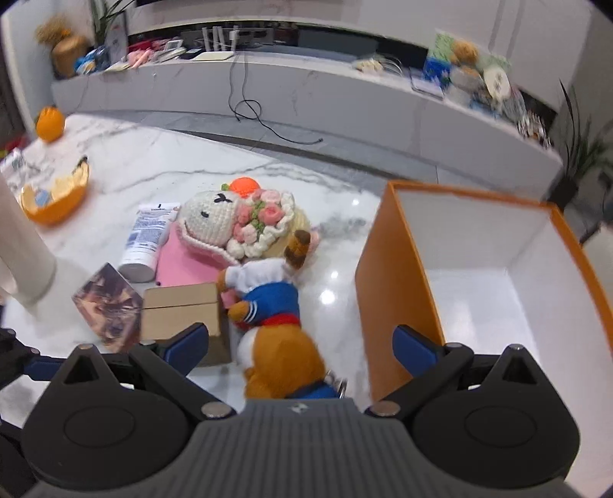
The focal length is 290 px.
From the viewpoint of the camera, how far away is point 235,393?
20.6 centimetres

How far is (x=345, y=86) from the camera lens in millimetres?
1028

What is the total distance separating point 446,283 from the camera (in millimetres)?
280

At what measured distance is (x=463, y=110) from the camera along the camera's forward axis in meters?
0.939

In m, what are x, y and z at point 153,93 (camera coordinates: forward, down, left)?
(1.243, -0.910, 0.829)

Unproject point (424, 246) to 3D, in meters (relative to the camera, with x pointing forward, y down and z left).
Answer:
(0.247, -0.011, -0.110)

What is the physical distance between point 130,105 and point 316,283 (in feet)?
5.797

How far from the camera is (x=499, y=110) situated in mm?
945

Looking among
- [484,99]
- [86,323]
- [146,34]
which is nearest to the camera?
[86,323]

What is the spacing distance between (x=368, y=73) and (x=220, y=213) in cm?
116.1

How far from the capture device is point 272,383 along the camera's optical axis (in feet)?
0.532

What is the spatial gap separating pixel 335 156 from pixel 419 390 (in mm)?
1142

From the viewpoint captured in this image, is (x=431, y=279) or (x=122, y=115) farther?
(x=122, y=115)

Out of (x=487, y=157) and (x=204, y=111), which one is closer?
(x=487, y=157)

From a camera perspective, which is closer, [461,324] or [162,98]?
[461,324]

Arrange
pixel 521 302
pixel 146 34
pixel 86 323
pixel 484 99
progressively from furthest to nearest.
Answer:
pixel 146 34 → pixel 484 99 → pixel 521 302 → pixel 86 323

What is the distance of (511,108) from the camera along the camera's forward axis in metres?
0.936

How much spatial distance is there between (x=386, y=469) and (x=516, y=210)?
265 millimetres

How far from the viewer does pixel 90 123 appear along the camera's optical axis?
0.479m

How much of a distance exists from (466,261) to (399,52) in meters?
1.271

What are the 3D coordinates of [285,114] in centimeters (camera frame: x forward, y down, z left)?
(120.5, -65.9, 8.2)

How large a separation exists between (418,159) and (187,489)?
135.5cm

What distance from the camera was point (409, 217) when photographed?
215 millimetres
